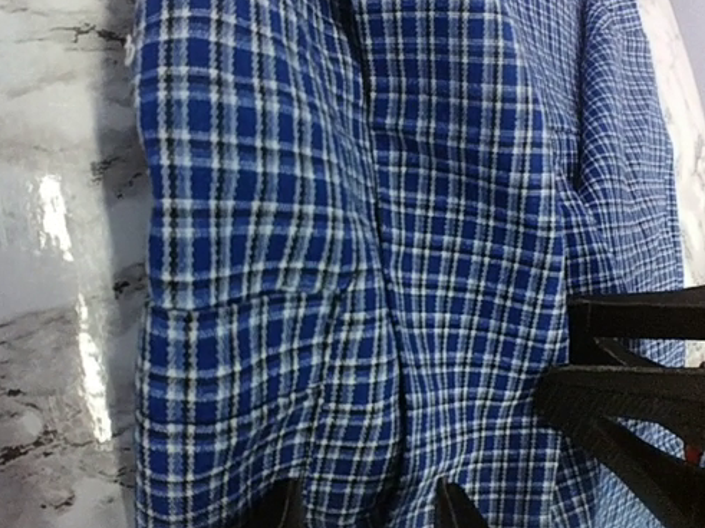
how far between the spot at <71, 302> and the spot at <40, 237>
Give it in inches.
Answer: roughly 0.5 inches
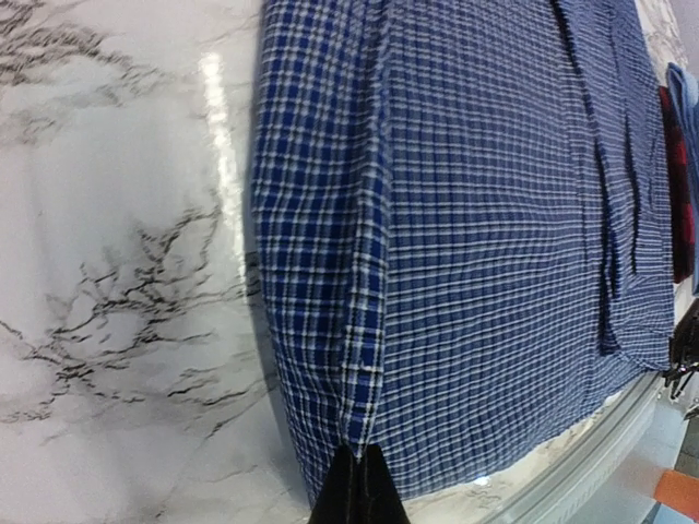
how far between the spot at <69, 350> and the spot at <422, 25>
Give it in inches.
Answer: roughly 7.8 inches
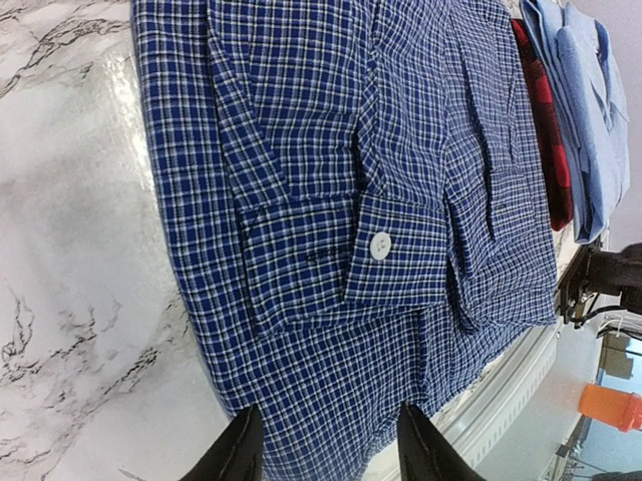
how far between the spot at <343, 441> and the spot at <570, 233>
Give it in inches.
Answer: roughly 14.6 inches
